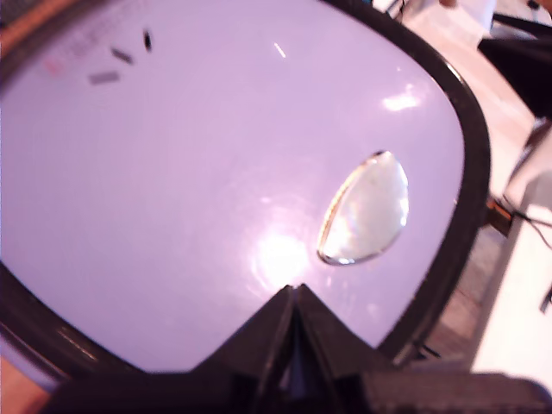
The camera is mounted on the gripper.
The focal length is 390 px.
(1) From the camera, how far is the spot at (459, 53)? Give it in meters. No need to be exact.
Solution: 0.90 m
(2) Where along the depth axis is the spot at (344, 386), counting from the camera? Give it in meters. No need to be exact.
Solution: 0.07 m
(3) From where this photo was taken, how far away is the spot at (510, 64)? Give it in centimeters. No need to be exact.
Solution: 34 cm
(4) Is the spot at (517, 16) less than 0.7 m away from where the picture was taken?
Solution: no
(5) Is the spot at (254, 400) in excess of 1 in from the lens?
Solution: yes
